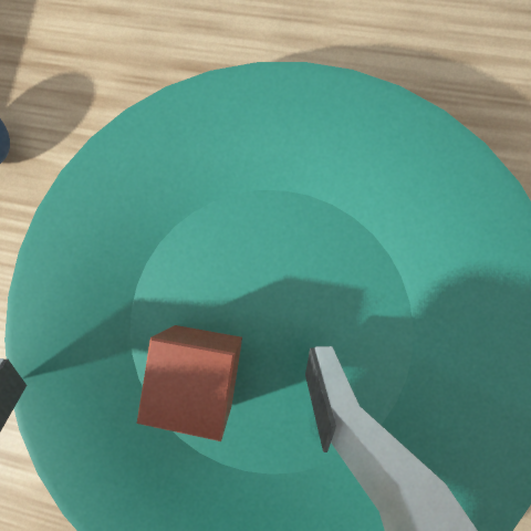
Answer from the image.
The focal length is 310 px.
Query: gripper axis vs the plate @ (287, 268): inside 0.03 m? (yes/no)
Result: no
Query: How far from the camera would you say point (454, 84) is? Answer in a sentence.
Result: Point (454, 84) appears at a camera distance of 0.119 m.
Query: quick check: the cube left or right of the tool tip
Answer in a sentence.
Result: The cube is positioned to the gripper's right.
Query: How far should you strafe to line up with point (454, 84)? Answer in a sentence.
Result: The TCP must translate sideways to align with point (454, 84), by 0.110 m right.
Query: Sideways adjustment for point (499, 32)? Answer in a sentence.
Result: Laterally, point (499, 32) lies away from the gripper tips by 0.127 m right.
